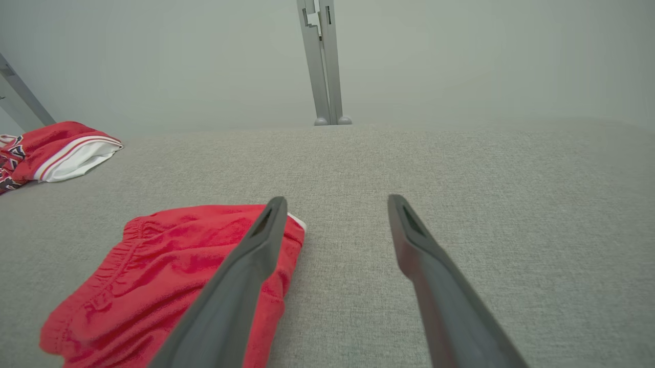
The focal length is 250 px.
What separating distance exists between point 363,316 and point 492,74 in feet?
2.104

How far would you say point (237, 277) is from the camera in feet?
0.232

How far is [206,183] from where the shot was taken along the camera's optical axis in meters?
0.316

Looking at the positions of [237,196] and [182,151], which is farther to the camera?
[182,151]

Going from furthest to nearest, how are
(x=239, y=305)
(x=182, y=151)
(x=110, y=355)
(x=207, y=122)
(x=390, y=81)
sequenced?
1. (x=207, y=122)
2. (x=390, y=81)
3. (x=182, y=151)
4. (x=110, y=355)
5. (x=239, y=305)

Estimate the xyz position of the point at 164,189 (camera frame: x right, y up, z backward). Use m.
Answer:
(-0.209, -0.008, -0.320)

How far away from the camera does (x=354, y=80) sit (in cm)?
64.1

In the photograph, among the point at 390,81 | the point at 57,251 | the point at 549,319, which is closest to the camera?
the point at 549,319

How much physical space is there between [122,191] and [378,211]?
33.4 centimetres

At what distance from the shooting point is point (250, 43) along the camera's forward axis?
613 mm

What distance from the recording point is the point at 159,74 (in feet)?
2.282

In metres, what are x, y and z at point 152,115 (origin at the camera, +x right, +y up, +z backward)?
(-0.559, 0.216, -0.793)

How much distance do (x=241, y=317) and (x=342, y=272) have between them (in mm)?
149

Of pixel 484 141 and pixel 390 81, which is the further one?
pixel 390 81

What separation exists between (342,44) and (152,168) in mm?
478

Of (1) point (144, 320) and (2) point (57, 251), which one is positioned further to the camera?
(2) point (57, 251)

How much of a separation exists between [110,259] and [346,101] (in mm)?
611

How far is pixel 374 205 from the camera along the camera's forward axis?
25.6 centimetres

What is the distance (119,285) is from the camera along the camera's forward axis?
0.545 ft

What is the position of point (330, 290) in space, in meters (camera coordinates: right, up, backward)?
(0.003, -0.083, -0.197)

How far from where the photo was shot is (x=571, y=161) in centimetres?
27.9

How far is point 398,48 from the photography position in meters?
0.576

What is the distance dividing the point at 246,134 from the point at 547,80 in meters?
0.681
